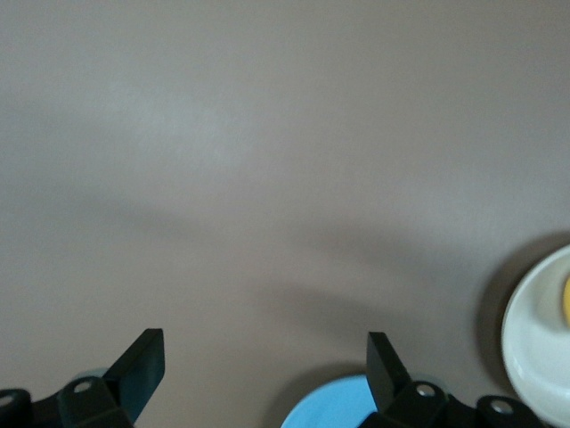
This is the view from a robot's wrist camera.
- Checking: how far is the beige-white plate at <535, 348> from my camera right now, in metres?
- Approximately 0.357 metres.
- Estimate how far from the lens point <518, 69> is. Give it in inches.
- Approximately 13.4 inches.
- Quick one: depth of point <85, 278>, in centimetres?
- Approximately 36.8 centimetres.
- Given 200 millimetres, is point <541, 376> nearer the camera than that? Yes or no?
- No.
